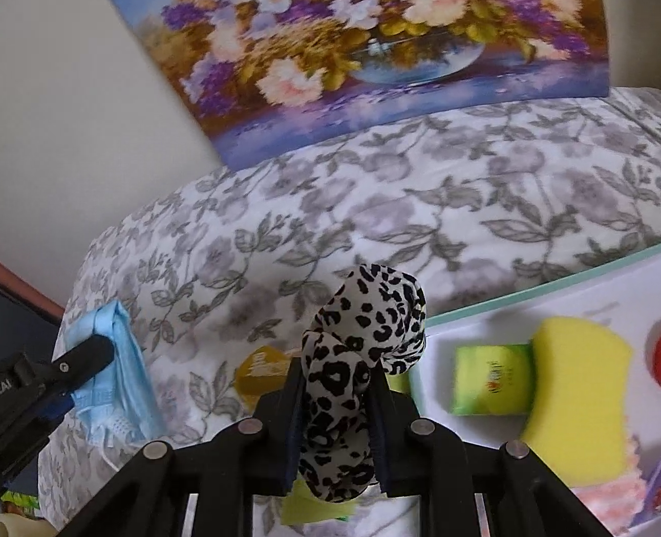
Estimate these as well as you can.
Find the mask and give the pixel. (122, 374)
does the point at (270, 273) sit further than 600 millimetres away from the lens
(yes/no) no
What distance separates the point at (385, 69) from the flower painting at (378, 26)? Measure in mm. 57 millimetres
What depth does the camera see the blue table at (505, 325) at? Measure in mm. No blue table in view, so I can't say.
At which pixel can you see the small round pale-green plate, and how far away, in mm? I'd need a view that shows the small round pale-green plate, and this one doesn't.
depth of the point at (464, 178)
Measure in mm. 284 millimetres
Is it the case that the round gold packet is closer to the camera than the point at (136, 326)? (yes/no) yes
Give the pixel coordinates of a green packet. (493, 379)
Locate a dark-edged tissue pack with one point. I'd need a view that shows the dark-edged tissue pack, and this one doesn't.
